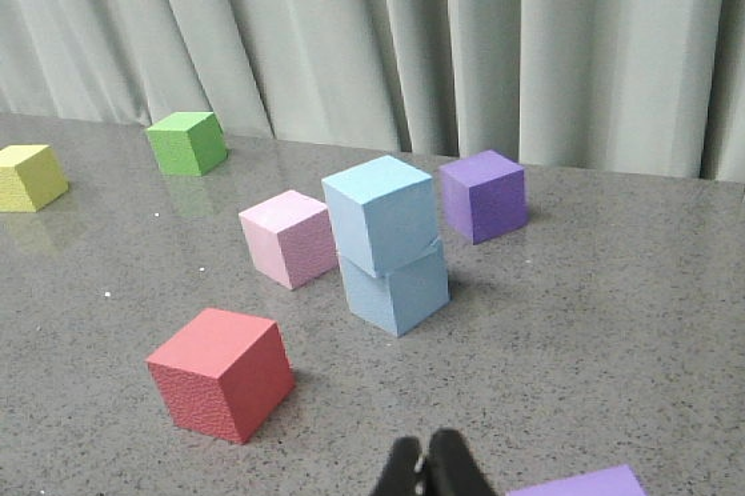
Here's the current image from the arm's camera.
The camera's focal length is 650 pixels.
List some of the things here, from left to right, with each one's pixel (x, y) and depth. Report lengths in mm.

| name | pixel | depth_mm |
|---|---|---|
| yellow cube | [31, 176] | 788 |
| green cube | [183, 143] | 806 |
| pink cube | [223, 372] | 410 |
| pink cube | [288, 235] | 564 |
| light blue cube | [383, 211] | 456 |
| light blue cube | [396, 302] | 499 |
| purple cube | [484, 198] | 596 |

